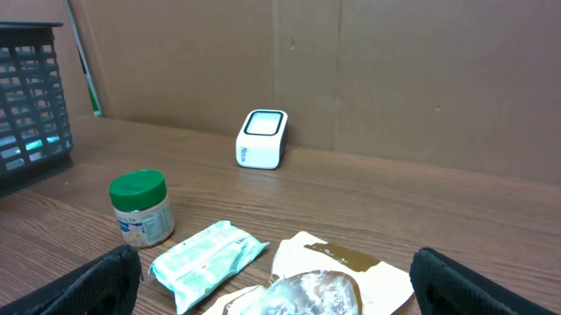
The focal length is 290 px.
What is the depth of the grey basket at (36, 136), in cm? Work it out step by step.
Physical size ≈ 26.4 cm
Edge pixels: (36, 22), (36, 164)
Apparent size = 164 - 22 = 142 px
Depth = focal length · physical size / apparent size = 290 · 26.4 / 142 = 53.9 cm
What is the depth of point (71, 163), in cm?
61.9
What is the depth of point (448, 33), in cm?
48.5
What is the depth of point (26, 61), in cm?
50.6
